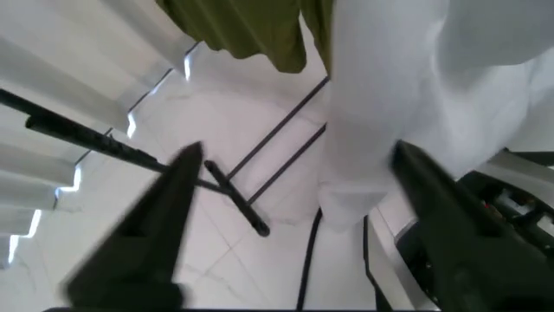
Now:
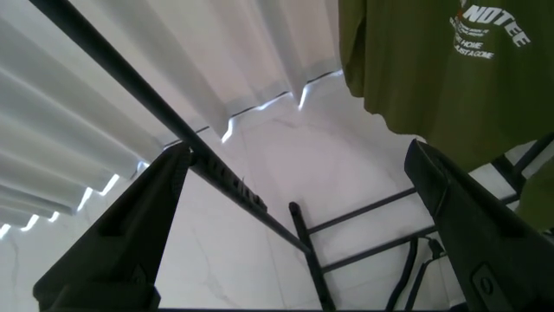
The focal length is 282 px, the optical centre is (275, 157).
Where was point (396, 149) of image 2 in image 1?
[277, 80]
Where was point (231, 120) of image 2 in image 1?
[130, 114]
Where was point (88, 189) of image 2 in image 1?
[11, 236]
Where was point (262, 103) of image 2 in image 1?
[153, 87]
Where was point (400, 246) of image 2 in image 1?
[300, 157]
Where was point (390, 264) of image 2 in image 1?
[298, 173]
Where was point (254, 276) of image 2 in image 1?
[196, 235]
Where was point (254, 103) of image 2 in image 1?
[144, 89]
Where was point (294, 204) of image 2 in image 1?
[209, 162]
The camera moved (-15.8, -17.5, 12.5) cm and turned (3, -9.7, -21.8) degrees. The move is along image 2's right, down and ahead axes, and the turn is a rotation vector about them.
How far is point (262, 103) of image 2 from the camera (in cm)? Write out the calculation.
In image 1: (153, 87)
Lens distortion: small
With the camera's turn undone = (153, 87) rotated by (-3, 9.7, 21.8) degrees = (236, 76)
Shift in y = 76 - 103 = -27 px
Pixels from centre = 76 - 157 = -81 px
Depth = (focal length × move down - pixels from centre × move ahead) / shift = (282 × (-17.5) - (-81) × 12.5) / (-27) = (-4935 - (-1012.5)) / (-27) = -3922.5 / (-27) = 145.3 cm
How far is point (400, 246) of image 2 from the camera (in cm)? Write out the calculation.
In image 1: (300, 157)
Lens distortion: small
With the camera's turn undone = (300, 157) rotated by (-3, 9.7, 21.8) degrees = (344, 190)
Shift in x = 344 - 400 = -56 px
Pixels from centre = 344 - 275 = 69 px
Depth = (focal length × move right - pixels from centre × move ahead) / shift = (282 × (-15.8) - 69 × 12.5) / (-56) = (-4455.6 - 862.5) / (-56) = -5318.1 / (-56) = 95.0 cm
